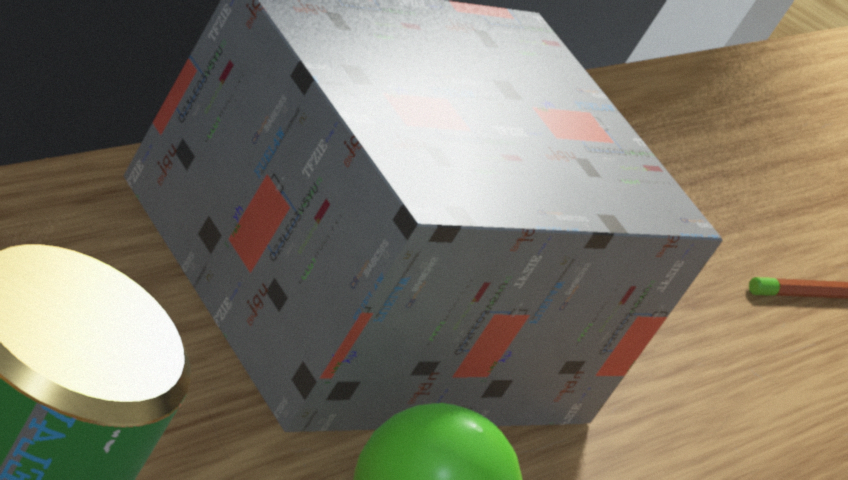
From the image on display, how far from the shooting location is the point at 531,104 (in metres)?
0.923

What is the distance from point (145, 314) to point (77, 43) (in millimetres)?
574

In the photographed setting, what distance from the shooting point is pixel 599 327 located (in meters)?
0.916

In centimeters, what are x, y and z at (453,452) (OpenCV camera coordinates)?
(1.0, 6.9, 80.4)

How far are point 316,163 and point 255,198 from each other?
0.035 metres

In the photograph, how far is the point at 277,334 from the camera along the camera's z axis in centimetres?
86.3

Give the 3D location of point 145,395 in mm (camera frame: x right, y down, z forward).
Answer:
(-71, 39, 627)

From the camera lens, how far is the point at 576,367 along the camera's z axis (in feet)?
3.044

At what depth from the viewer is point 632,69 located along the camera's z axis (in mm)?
1244

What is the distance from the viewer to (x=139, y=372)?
633 mm

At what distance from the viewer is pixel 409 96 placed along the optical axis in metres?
0.879

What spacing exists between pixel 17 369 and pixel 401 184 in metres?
0.240

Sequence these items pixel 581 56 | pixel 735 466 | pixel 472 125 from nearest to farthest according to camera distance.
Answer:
pixel 472 125 < pixel 735 466 < pixel 581 56

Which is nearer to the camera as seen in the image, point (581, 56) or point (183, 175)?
point (183, 175)

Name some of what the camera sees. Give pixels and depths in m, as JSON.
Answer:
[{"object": "box", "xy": [414, 212], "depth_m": 0.817}]

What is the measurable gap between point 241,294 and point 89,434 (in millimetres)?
263

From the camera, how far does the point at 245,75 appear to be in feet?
2.891

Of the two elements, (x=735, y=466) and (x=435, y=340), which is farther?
(x=735, y=466)
